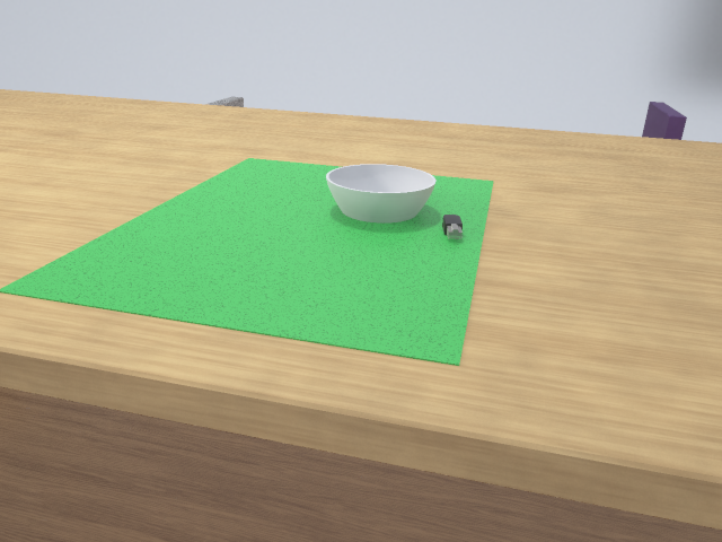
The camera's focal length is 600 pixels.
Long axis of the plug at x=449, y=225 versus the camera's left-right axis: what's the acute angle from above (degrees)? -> 87
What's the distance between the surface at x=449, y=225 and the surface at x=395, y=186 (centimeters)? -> 11.3
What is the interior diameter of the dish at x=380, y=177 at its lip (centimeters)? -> 10.0
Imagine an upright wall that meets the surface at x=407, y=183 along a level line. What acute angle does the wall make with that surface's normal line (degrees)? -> 65
